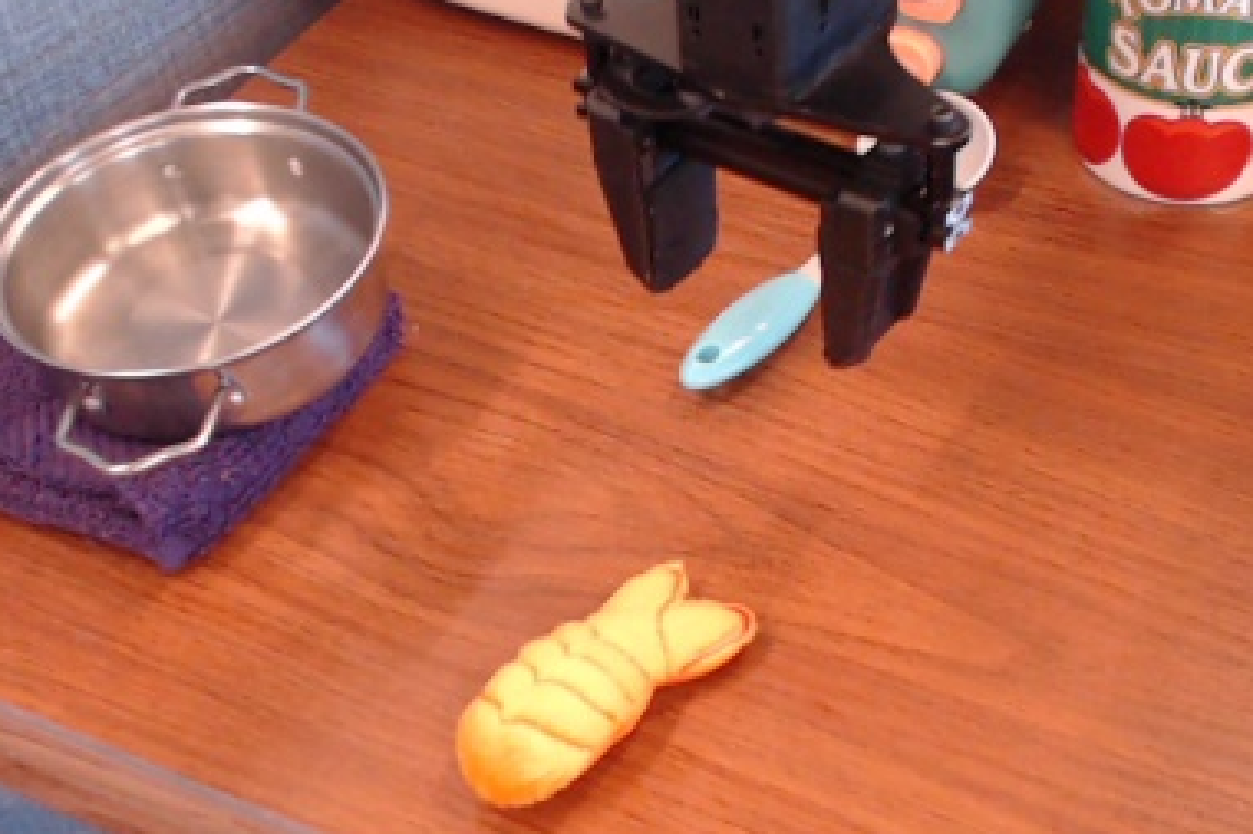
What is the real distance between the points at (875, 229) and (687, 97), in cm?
6.3
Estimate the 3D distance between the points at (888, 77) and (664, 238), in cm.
7.7
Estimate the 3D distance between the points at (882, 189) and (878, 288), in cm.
2.4
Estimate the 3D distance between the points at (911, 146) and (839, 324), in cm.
4.5
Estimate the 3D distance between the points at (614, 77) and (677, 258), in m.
0.05
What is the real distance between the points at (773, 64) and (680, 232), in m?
0.07
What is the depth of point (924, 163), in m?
0.42
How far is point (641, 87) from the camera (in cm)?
45.3
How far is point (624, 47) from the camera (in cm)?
44.3
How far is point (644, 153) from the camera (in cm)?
45.7
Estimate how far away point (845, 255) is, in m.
0.43
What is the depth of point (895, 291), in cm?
46.3
